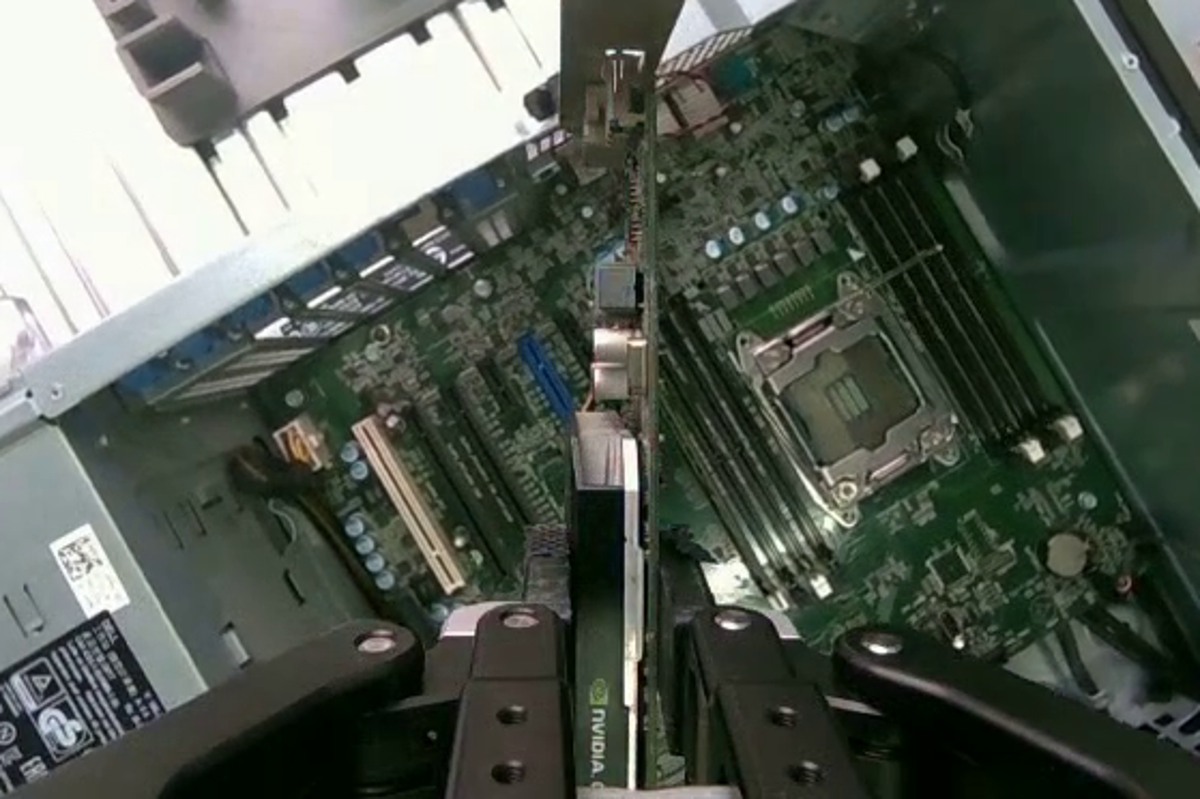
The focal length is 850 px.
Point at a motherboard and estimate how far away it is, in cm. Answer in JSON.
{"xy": [881, 460], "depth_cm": 39.3}
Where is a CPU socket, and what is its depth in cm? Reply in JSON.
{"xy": [853, 396], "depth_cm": 39.6}
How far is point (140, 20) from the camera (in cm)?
39.9
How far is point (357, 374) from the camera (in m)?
0.39
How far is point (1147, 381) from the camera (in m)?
0.34
